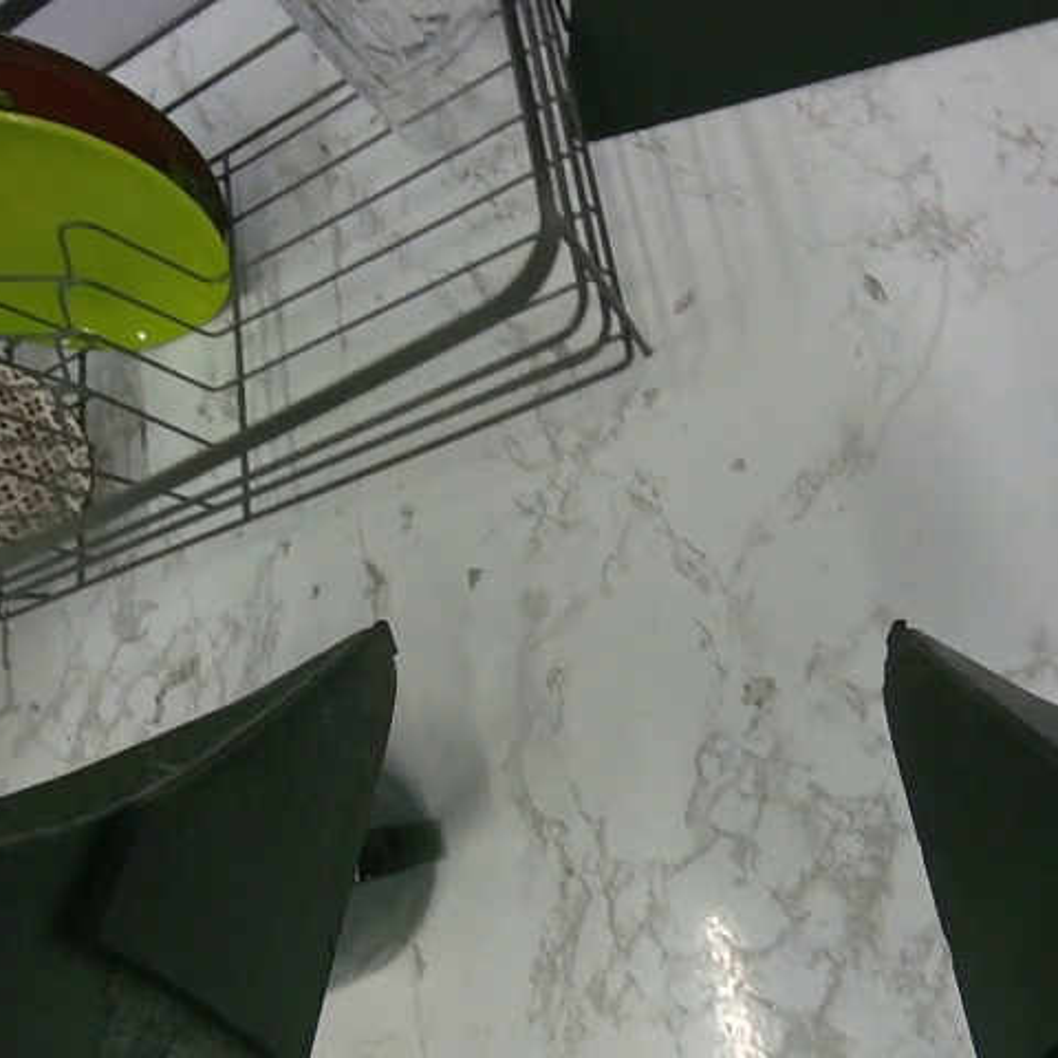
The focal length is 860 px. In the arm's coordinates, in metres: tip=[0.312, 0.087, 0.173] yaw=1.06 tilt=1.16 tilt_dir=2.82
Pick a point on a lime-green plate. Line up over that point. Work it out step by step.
Lime-green plate: pixel (27, 177)
Spot straight below the gripper: (830, 702)
Error right in the picture ≈ -0.293 m
Error up in the picture ≈ 0.214 m
Picture right, in the arm's axes = (cos(yaw), sin(yaw)) = (cos(1.06), sin(1.06)) = (0.489, 0.872)
Picture up, in the arm's axes = (-sin(yaw), cos(yaw)) = (-0.872, 0.489)
Move = error right × picture right + error up × picture up = -0.293 × (0.489, 0.872) + 0.214 × (-0.872, 0.489) = (-0.330, -0.151) m
Target = tip + move = (0.312, 0.087) + (-0.330, -0.151) = (-0.018, -0.064) m
Length of the move = √((-0.330)² + (-0.151)²) = 0.363 m
Lined up to begin with (within 0.02 m)? 0.363 ≥ 0.02, so no
